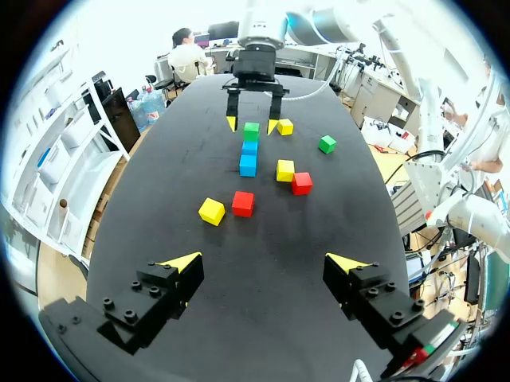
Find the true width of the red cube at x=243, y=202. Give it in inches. About 1.3 in across.
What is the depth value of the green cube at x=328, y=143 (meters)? The camera is 0.360 m from the green cube at x=328, y=143.
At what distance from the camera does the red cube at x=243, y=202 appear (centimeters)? The red cube at x=243, y=202 sits about 26.7 cm away.
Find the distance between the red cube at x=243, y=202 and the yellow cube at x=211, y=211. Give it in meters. Approximately 0.053 m.
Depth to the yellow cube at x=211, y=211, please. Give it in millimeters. Roughly 255 mm.
